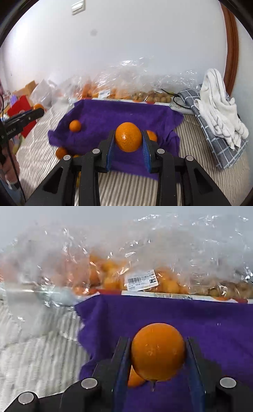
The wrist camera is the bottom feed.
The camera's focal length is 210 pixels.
From the viewpoint of this photo, the point at <252, 263> is 36.4 centimetres away.
Looking through the camera, the point at <205, 309> is about 34.1 centimetres away.
The point at <53, 305> sits 33.4 centimetres from the camera.
A string stretched from the point at <252, 263> to the point at <57, 363> would measure 39.0 centimetres.
Looking through the camera, the point at <57, 363> is about 26.7 centimetres away.
